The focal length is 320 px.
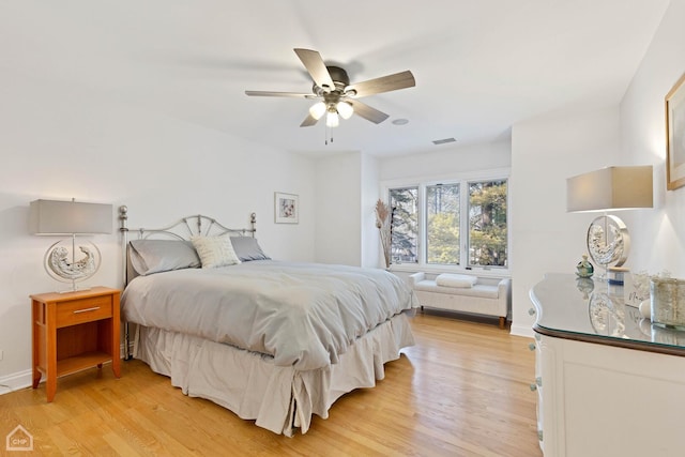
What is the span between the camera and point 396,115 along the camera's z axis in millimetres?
3551

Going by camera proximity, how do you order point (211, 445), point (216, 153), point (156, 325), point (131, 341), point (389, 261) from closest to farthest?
point (211, 445)
point (156, 325)
point (131, 341)
point (216, 153)
point (389, 261)

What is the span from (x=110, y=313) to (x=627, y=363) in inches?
131

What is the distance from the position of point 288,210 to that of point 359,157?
1429 mm

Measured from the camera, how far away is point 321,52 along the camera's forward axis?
2.29 m

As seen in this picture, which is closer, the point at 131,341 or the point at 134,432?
the point at 134,432

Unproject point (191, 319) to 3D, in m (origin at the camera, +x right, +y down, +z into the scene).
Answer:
(-1.13, 0.68, 2.38)

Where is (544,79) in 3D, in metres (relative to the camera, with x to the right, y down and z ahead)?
(1.72, -1.27, 2.72)

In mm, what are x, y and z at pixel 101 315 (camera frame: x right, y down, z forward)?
(-1998, 718, 2633)

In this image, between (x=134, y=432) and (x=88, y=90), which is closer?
(x=134, y=432)

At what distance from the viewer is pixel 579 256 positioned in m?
3.49

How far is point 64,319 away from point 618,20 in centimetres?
434

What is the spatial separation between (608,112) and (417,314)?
3.34 meters

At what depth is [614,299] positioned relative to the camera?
165 centimetres

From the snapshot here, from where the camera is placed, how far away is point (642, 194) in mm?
1905

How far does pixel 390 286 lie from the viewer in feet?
9.68

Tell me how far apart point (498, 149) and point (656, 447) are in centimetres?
424

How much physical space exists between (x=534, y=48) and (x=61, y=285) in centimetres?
424

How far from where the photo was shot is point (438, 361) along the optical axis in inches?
120

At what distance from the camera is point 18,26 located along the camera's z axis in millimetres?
2010

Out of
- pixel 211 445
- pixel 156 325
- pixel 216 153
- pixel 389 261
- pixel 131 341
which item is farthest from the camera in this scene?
pixel 389 261

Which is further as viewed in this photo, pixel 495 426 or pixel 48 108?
pixel 48 108

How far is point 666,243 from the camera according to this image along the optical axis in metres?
1.94
